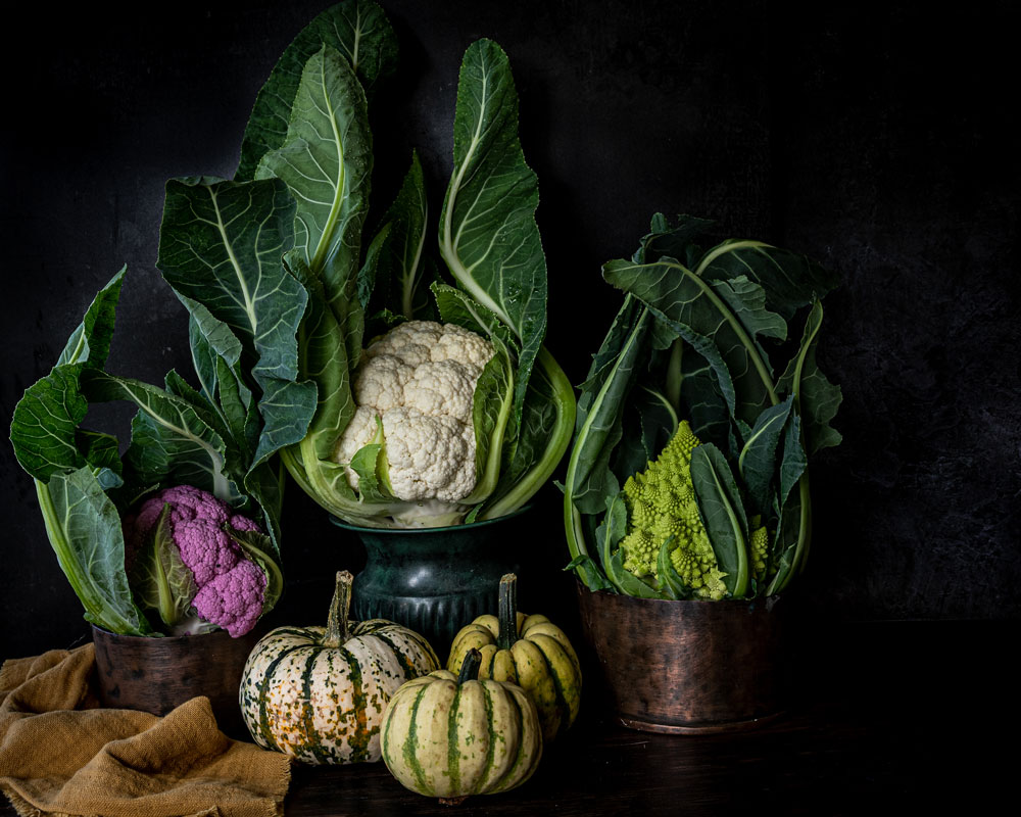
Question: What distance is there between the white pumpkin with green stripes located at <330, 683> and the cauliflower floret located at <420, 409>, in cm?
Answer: Around 23.7 cm

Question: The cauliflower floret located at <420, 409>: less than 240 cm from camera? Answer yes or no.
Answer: Yes

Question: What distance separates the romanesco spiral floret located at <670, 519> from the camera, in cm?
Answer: Around 100.6 cm

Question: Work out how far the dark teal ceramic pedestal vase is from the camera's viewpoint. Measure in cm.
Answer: Around 108.5 cm

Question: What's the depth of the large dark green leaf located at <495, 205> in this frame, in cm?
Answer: Around 114.9 cm

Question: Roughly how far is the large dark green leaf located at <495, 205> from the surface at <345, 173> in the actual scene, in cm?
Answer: Around 14.5 cm

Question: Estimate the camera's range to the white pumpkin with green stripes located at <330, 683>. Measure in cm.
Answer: Around 95.1 cm

